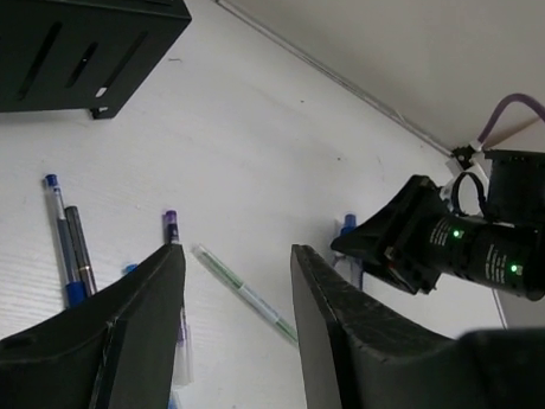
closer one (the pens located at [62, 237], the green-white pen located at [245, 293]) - The pens.
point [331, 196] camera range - 0.584 m.
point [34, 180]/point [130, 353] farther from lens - Point [34, 180].
